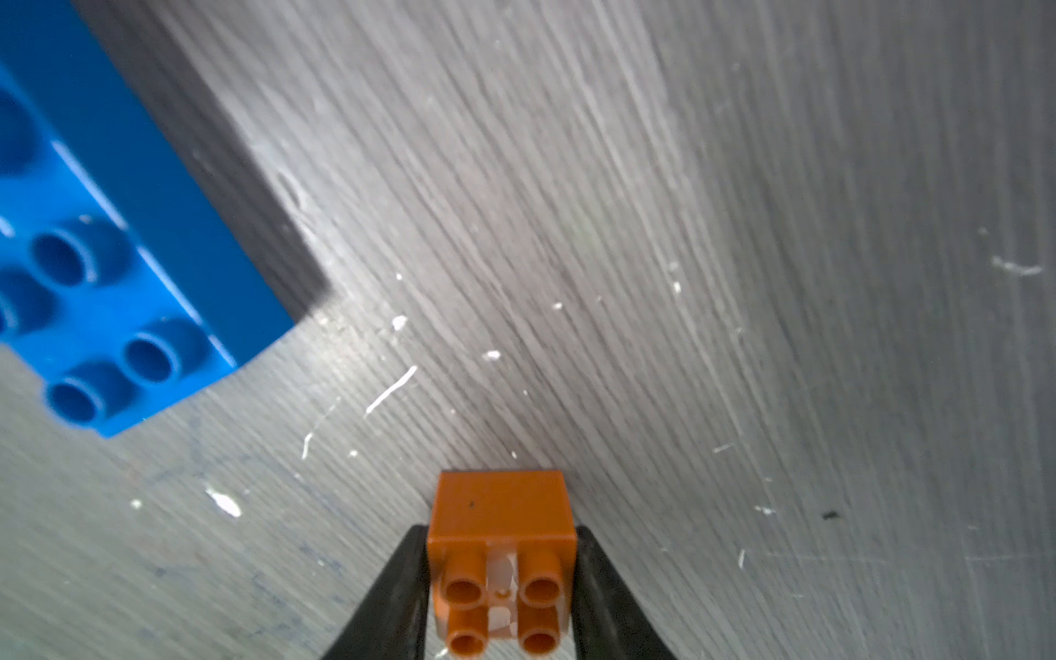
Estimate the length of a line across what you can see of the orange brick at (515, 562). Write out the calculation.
Real size ~ 3.1 cm
Opposite edges: (430, 564), (574, 562)
Size in the image = sqrt((574 - 430)**2 + (564 - 562)**2) = 144 px
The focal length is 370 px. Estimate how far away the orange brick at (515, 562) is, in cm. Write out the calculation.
Distance from the camera = focal length * real size / size in the image = 370 * 3.1 / 144 = 8.0 cm
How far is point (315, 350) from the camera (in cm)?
8.1
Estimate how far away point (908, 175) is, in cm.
6.9
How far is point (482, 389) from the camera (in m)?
0.08
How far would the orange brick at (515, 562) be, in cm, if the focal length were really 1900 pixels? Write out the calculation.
Distance from the camera = focal length * real size / size in the image = 1900 * 3.1 / 144 = 40.9 cm
